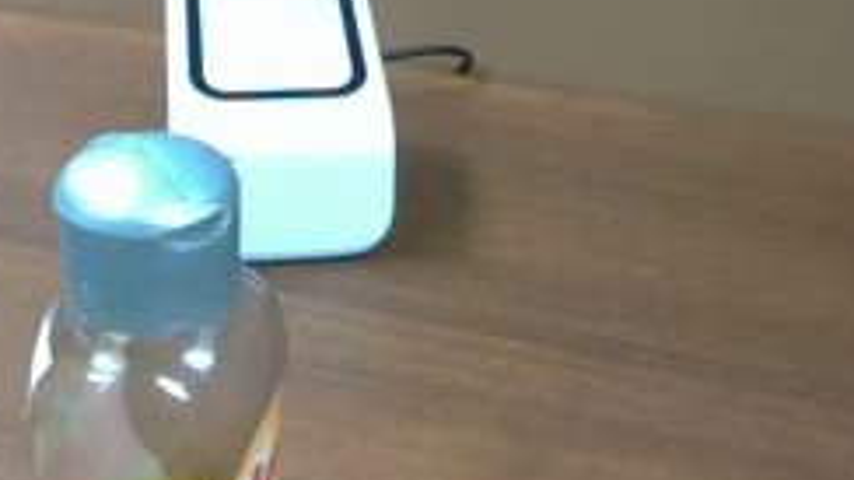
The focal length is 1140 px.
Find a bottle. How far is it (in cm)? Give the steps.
Pixel: (166, 341)
Edges: (36, 447), (274, 443)
Size in pixels = √((274 − 36)² + (447 − 443)²) = 238 px
Actual size ≈ 4.2 cm
Distance from the camera = focal length × actual size ÷ size in pixels = 1140 × 4.2 ÷ 238 = 20.1 cm
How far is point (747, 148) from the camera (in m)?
0.58
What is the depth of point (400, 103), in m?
0.61
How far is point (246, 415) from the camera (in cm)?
20.2
